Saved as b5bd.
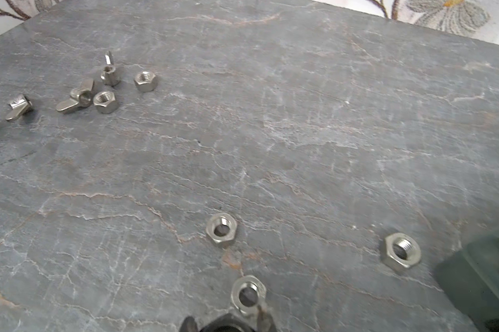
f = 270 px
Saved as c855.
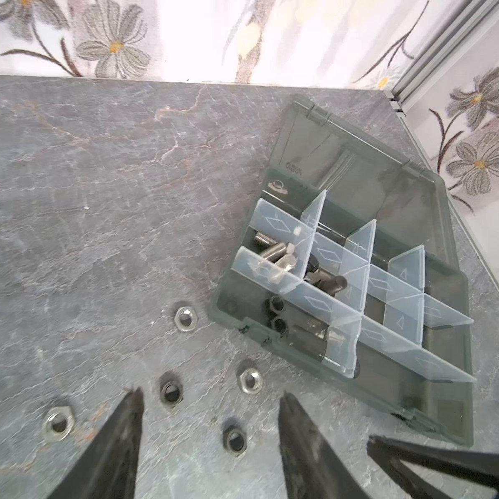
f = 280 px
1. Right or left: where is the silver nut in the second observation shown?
Left
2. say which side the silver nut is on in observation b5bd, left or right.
Right
